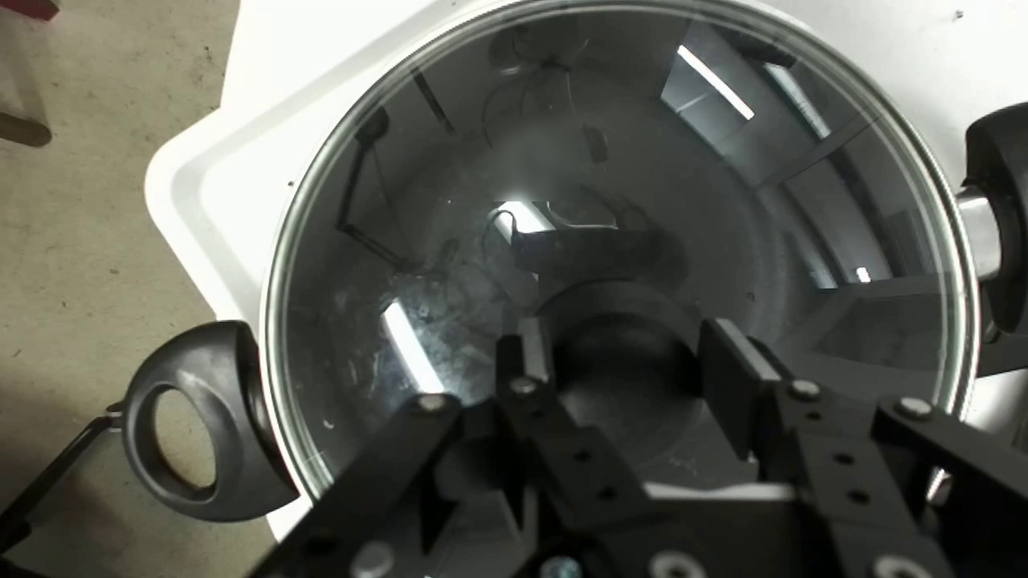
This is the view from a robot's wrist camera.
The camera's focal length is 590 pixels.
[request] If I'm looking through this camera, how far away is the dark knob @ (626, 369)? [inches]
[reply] 7 inches or so.
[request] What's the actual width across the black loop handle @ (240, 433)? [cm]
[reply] About 6 centimetres, judging by the image.
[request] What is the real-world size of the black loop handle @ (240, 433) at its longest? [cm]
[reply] 9 centimetres end to end.
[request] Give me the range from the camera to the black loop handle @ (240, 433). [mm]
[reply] 253 millimetres, roughly.
